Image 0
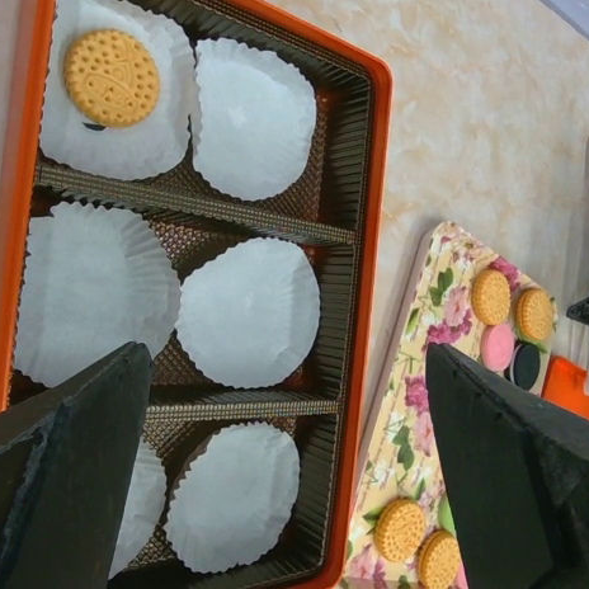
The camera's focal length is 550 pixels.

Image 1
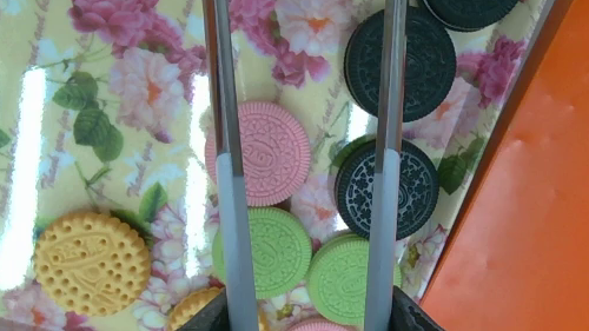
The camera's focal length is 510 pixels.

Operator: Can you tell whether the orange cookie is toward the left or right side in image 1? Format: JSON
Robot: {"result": "left"}
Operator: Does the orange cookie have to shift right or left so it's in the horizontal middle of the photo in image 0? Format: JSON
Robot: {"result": "right"}
